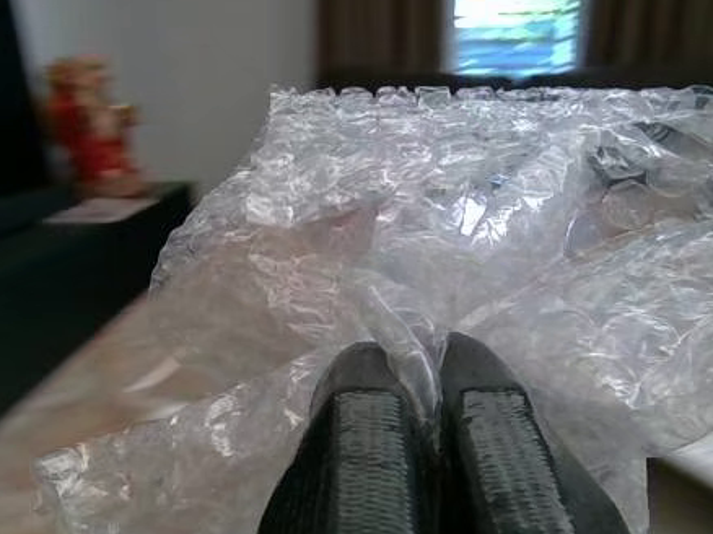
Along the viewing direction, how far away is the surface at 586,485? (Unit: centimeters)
6.3 centimeters
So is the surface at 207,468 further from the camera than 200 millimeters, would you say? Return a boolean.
false
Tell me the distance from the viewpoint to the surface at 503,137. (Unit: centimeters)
14.0 centimeters
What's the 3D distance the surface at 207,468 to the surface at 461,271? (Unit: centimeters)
6.0 centimeters
